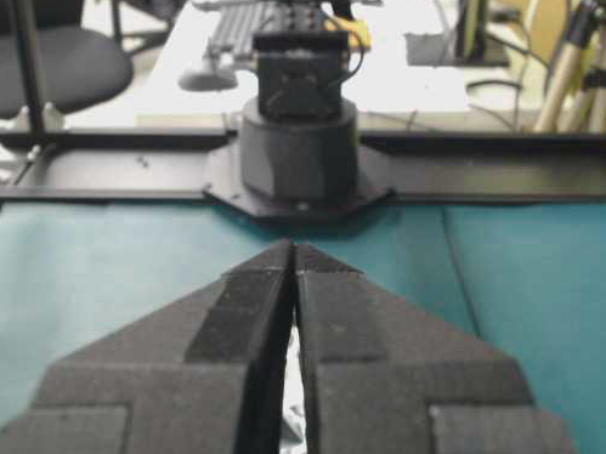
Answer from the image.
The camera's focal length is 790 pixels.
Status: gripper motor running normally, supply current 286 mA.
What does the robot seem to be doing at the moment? It seems to be reaching down to a pale, shiny item on the teal surface.
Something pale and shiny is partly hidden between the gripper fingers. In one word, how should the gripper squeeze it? Gently
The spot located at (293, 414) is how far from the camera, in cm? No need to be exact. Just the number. 54
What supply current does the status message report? 286 mA
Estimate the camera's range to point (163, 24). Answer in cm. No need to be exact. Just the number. 344
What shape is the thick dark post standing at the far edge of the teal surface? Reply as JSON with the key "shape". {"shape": "cylindrical"}
